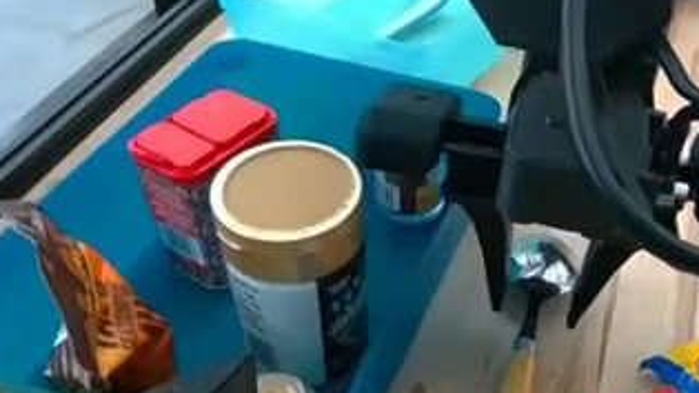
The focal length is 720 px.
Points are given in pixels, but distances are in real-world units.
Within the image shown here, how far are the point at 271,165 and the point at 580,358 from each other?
0.599 feet

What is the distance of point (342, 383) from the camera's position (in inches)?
12.77

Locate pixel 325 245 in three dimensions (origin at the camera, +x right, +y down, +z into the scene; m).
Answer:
(-0.008, 0.018, 0.270)

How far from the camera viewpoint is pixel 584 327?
1.191 feet

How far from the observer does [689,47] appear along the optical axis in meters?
0.569

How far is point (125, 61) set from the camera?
1.861ft

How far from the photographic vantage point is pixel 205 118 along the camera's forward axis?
0.354 m

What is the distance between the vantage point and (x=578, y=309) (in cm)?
34.2

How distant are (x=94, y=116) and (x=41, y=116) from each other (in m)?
0.033

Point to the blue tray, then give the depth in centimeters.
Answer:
(18, 305), 36.1 centimeters

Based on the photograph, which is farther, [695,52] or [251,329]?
[695,52]

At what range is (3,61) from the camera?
2.493 meters

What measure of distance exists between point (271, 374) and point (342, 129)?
0.212 m

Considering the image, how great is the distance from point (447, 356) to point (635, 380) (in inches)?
3.74

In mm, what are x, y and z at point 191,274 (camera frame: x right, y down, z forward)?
(-82, 42, 395)

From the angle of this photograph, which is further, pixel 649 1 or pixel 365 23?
pixel 365 23

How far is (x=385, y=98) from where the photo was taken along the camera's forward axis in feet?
1.066

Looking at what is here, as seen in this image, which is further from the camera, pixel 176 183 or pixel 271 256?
pixel 176 183
